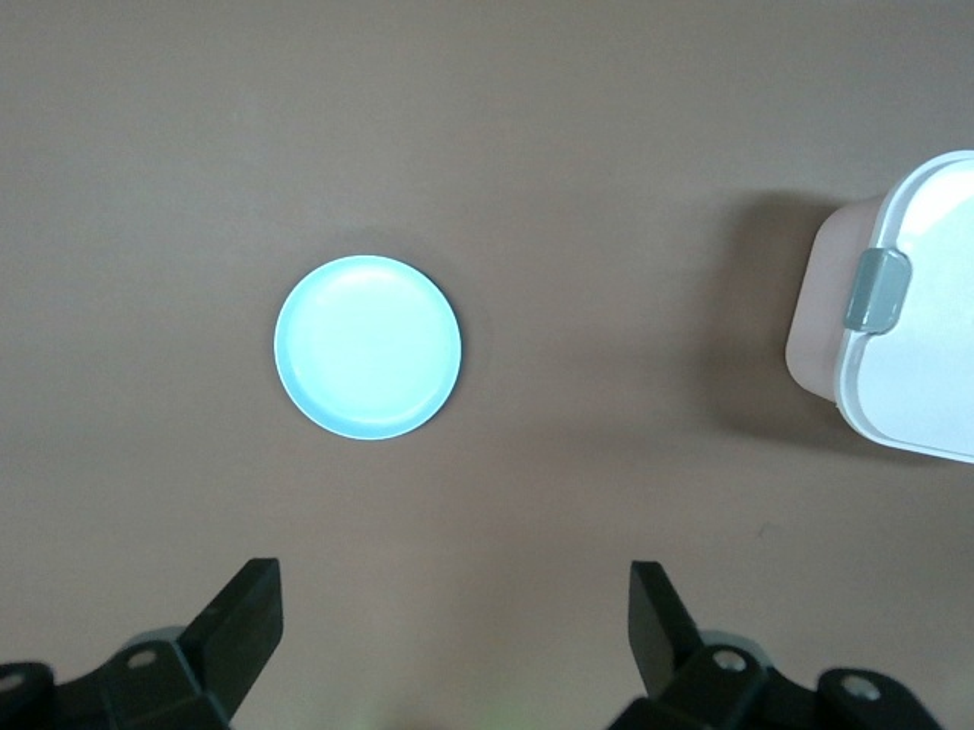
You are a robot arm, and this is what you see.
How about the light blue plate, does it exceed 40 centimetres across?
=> No.
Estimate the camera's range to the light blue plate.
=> 60.0 centimetres.
